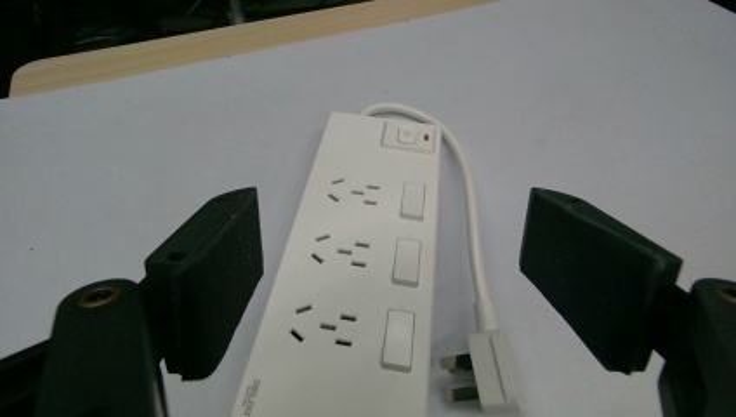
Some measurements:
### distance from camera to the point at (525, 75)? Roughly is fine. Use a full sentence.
The point at (525, 75) appears at a camera distance of 37cm.

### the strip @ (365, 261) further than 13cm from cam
yes

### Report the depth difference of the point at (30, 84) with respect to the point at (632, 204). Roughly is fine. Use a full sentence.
The depth gap between the point at (632, 204) and the farther point at (30, 84) is 9cm.

